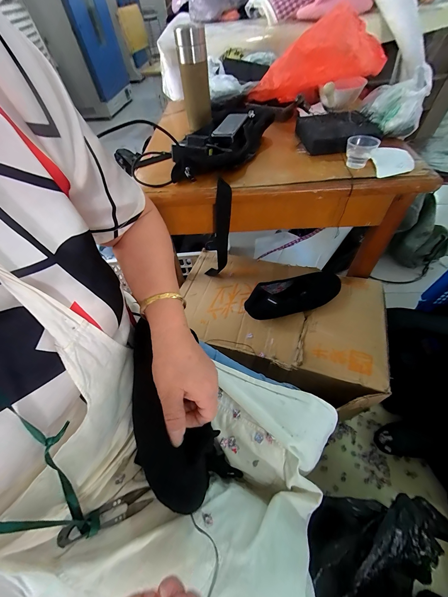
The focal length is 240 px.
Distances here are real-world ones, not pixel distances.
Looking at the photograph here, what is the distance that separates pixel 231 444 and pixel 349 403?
299 millimetres

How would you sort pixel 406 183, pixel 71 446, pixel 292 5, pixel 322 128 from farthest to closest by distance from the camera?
pixel 292 5 → pixel 322 128 → pixel 406 183 → pixel 71 446

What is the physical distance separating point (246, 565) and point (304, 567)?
0.266ft

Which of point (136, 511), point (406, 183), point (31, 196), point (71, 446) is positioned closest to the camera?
point (31, 196)

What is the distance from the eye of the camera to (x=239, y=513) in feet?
0.973

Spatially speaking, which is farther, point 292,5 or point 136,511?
point 292,5

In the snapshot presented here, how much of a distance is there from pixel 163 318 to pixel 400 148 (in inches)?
23.60

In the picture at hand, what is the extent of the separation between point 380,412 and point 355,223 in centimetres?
57.2

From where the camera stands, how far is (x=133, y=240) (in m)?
0.313

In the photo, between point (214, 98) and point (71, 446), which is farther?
point (214, 98)

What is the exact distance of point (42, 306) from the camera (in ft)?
0.559

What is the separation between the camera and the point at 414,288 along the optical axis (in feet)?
3.118

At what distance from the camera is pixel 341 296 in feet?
2.048

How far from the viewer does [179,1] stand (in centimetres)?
127.6

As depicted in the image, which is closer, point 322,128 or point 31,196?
point 31,196

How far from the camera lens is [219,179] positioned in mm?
480

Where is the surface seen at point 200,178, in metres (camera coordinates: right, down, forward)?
(-0.049, -0.249, 0.493)

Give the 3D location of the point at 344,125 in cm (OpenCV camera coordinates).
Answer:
(27.1, -38.9, 53.5)

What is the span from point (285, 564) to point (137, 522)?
0.586ft

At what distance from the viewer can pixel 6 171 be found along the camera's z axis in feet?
0.509

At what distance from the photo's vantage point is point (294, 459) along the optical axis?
31.2cm

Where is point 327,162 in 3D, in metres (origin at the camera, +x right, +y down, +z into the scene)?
(0.216, -0.284, 0.495)

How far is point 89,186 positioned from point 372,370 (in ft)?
1.966
